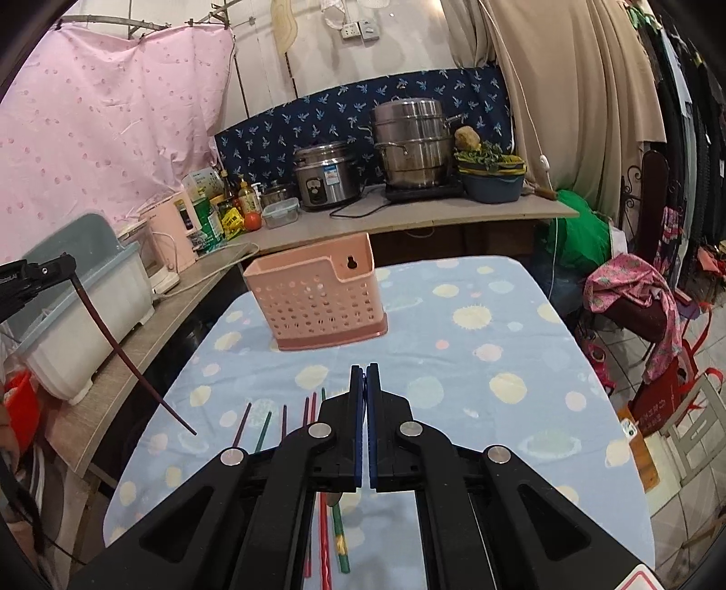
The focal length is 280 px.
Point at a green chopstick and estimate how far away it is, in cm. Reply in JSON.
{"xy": [263, 433], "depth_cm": 31.7}
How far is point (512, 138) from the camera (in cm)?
94.1
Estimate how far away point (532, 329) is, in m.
0.364
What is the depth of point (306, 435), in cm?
7.3
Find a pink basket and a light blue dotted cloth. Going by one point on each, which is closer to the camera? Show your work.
Pink basket: pixel (318, 297), depth ≈ 39.5 cm
Light blue dotted cloth: pixel (485, 361), depth ≈ 34.1 cm
Compare the depths: 34.1 < 39.5
Closer: light blue dotted cloth
